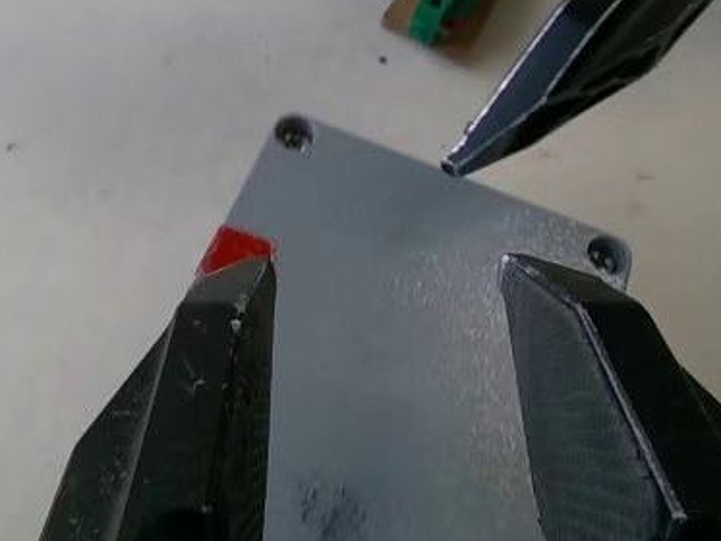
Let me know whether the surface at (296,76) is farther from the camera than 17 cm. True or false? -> True.
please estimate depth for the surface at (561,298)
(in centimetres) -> 8.1 cm.
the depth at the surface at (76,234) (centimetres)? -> 18.7 cm.
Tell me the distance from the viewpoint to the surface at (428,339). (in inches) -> 5.2 in.
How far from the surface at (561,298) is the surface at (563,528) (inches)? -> 0.9 in.
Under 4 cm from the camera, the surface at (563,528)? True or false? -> False.
